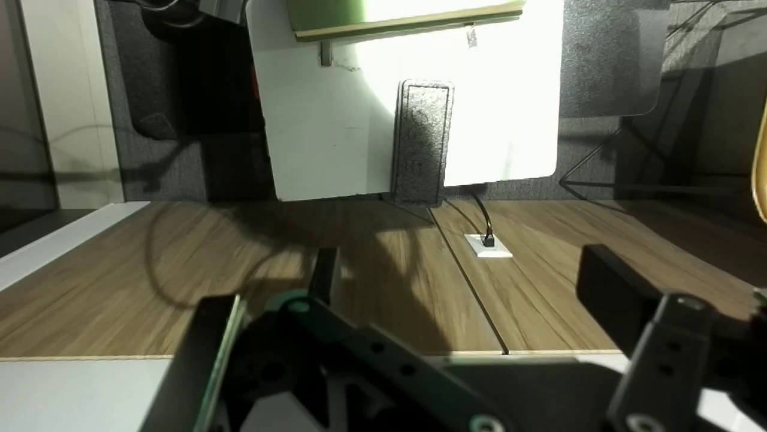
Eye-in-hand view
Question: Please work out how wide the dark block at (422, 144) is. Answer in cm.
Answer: 5.5

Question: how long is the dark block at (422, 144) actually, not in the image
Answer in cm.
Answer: 12.3

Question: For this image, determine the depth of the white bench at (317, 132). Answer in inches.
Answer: 17.8

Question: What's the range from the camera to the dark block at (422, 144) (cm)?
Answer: 44.8

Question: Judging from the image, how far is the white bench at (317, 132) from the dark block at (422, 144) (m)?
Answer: 0.109

